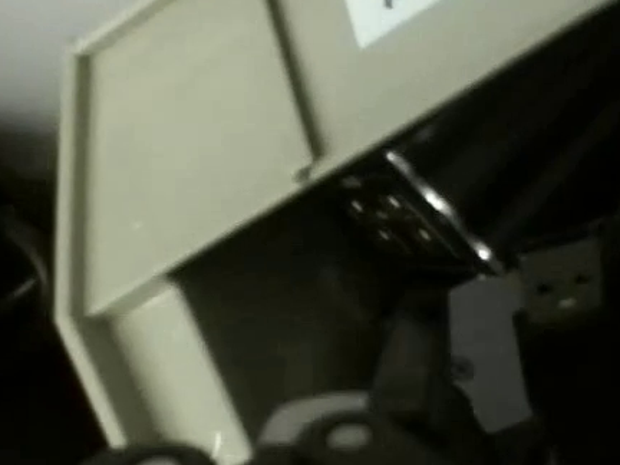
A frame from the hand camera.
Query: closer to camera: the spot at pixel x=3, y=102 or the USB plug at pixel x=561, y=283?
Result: Closer: the USB plug at pixel x=561, y=283
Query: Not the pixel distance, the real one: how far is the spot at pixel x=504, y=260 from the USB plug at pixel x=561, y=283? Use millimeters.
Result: Best guess: 19 mm.
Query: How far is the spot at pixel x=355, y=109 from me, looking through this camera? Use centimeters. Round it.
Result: Estimated at 17 cm.
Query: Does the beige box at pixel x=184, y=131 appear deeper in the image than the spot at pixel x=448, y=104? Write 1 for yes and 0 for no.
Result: 1
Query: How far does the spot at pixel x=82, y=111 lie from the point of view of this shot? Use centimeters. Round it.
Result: 21 cm from the camera.
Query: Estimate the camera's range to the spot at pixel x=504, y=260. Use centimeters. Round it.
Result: Somewhere near 18 cm.
